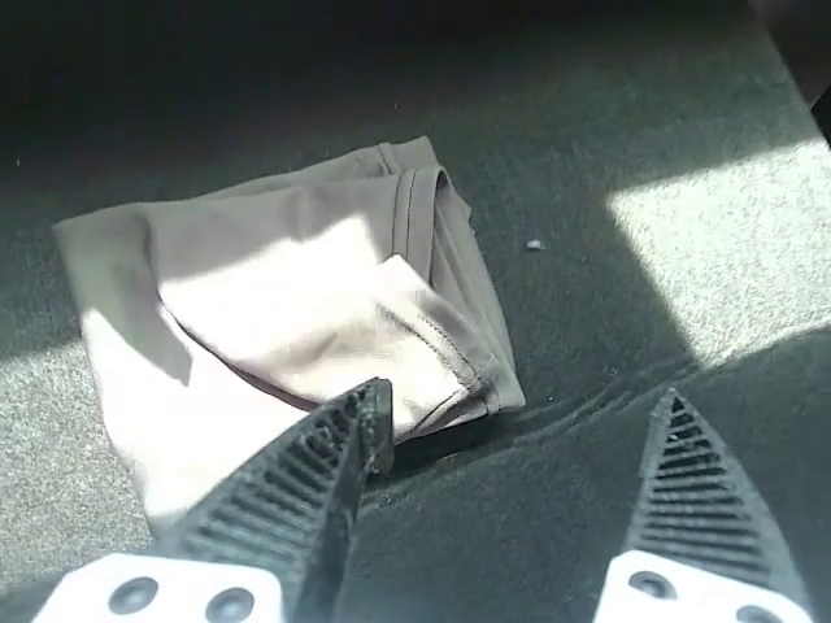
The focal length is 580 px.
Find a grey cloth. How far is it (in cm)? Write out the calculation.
Location: (243, 304)
Opposite edges: (96, 380), (482, 260)
Apparent size = √((482 - 96)² + (380 - 260)²) = 404 px
Physical size ≈ 18.2 cm
Depth = focal length · physical size / apparent size = 580 · 18.2 / 404 = 26.1 cm
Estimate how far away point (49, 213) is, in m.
0.283
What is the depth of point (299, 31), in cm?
32.2
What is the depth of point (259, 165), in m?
0.302
